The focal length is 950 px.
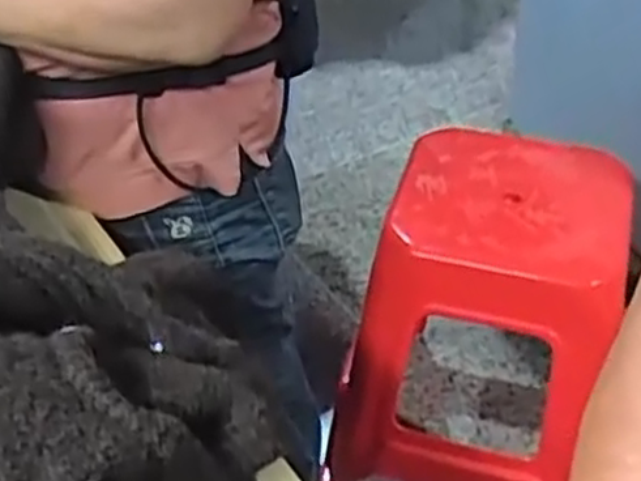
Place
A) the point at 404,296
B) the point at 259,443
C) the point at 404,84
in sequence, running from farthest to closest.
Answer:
the point at 404,84
the point at 404,296
the point at 259,443

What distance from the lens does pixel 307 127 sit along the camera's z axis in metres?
2.200

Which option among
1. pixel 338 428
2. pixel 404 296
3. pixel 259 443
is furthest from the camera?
pixel 338 428

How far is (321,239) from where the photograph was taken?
1.928 metres

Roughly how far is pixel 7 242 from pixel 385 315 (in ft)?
2.240

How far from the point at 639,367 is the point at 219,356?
0.372 metres

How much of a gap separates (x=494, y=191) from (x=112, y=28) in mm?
721

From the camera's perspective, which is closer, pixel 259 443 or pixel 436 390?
pixel 259 443

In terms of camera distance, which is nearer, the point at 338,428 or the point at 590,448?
the point at 590,448

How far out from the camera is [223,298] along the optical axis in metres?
0.959

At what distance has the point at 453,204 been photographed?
4.138 ft

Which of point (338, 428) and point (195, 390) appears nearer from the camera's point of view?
point (195, 390)

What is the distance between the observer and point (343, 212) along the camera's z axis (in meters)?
2.033

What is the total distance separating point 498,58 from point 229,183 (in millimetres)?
1800

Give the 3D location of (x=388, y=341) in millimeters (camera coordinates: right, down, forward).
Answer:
(89, 133, 1252)

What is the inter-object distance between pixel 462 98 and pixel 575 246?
4.231 feet

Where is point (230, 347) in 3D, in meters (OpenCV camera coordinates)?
(-0.066, 0.078, 0.694)

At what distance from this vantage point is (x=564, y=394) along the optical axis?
125.9 centimetres

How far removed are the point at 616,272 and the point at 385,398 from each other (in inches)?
13.56

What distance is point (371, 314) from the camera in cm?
126.1

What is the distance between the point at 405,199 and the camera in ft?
4.177

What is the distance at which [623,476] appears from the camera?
345 mm

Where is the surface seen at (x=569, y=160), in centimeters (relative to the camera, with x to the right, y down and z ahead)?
(34.8, -11.2, 135.2)
